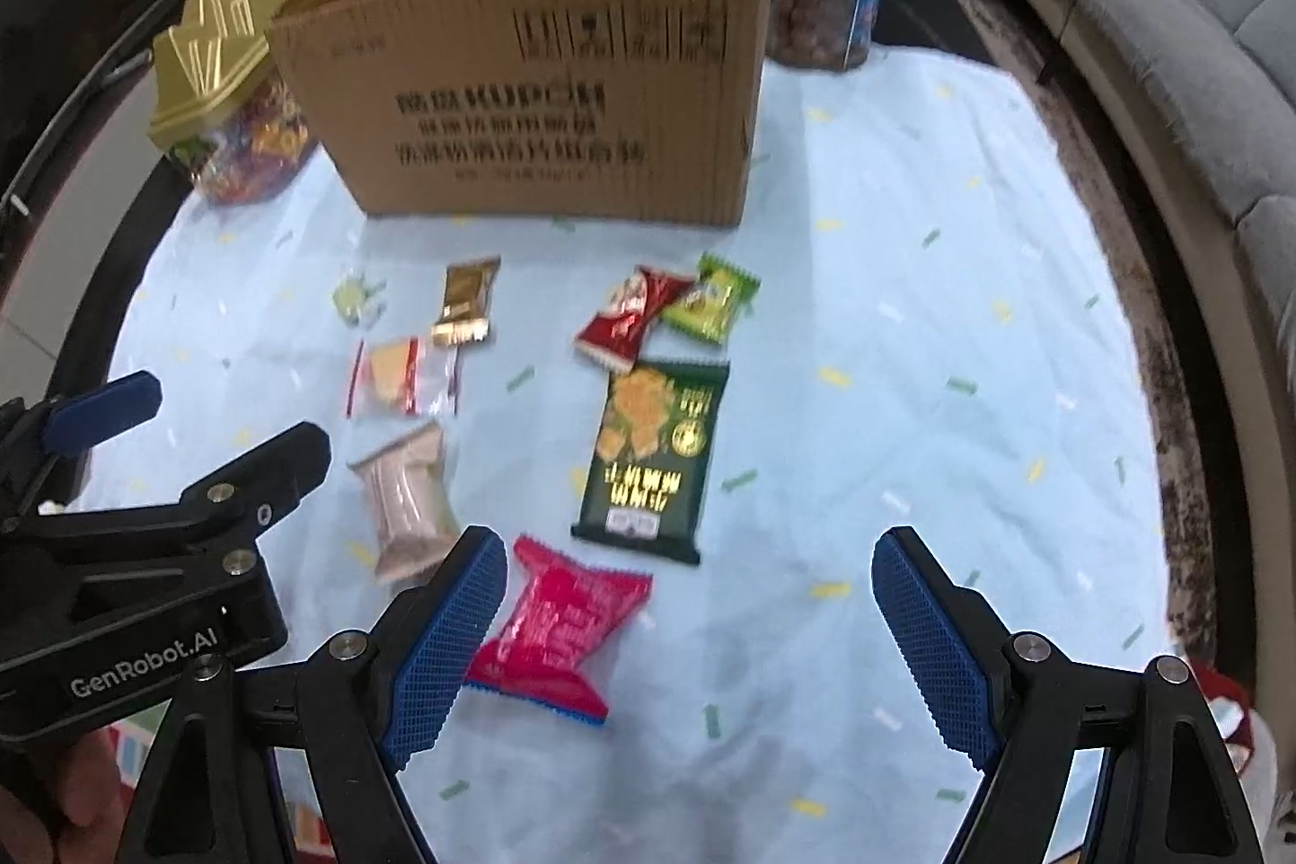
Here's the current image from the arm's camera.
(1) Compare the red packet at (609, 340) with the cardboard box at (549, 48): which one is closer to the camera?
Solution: The cardboard box
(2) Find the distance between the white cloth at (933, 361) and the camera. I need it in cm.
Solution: 25.3 cm
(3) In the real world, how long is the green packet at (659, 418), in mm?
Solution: 83 mm
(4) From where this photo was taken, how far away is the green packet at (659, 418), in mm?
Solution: 233 mm
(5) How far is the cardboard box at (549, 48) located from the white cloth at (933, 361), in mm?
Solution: 223 mm
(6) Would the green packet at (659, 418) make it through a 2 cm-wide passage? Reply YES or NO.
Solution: NO
